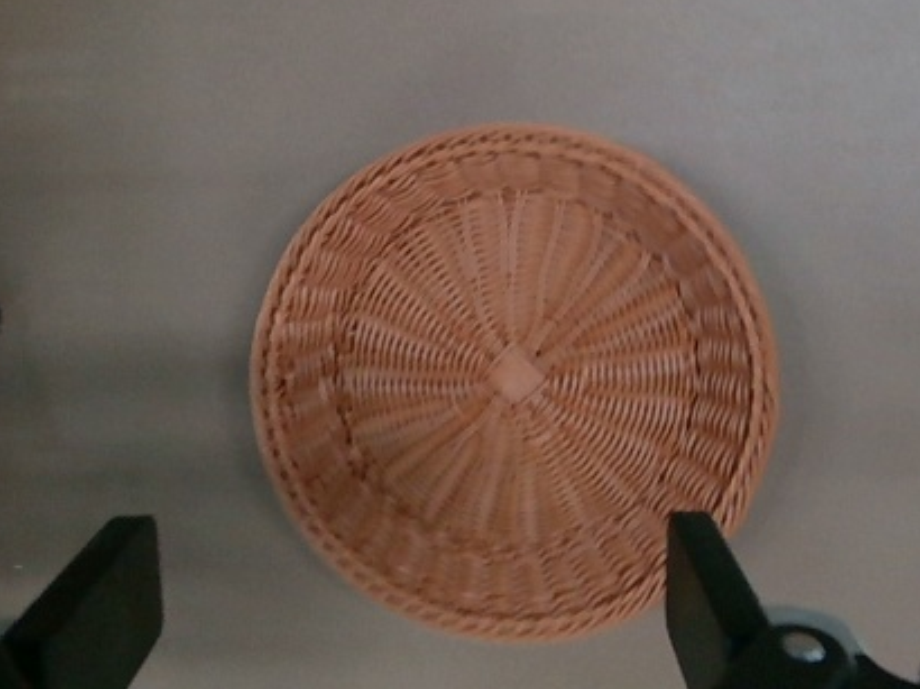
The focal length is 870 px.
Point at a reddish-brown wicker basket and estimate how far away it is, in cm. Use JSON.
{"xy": [512, 353], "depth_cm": 52.5}
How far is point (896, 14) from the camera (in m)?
0.512
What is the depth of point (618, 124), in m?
0.523
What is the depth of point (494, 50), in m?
0.522
